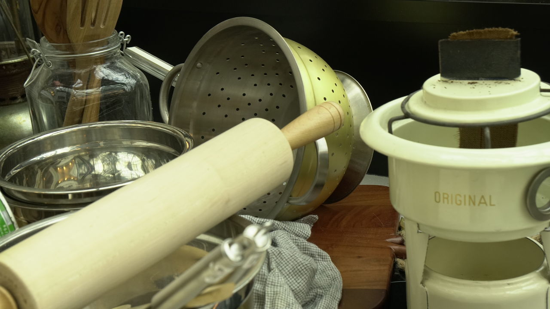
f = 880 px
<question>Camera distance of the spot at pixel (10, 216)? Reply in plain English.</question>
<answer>The spot at pixel (10, 216) appears at a camera distance of 767mm.</answer>
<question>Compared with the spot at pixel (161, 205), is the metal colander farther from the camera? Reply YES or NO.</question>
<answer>YES.</answer>
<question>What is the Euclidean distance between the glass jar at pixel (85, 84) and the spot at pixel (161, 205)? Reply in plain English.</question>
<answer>Between the glass jar at pixel (85, 84) and the spot at pixel (161, 205), the distance is 307mm.</answer>
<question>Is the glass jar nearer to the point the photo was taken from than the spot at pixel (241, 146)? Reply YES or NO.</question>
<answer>NO.</answer>
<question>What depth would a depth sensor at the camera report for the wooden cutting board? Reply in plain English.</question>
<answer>The photo places the wooden cutting board at a depth of 992mm.</answer>
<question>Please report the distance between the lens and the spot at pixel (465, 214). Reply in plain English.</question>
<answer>From where the picture was taken, the spot at pixel (465, 214) is about 778mm away.</answer>
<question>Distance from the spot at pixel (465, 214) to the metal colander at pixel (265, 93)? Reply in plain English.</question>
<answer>Measured in 3D, the distance from the metal colander at pixel (265, 93) to the spot at pixel (465, 214) is 384mm.</answer>
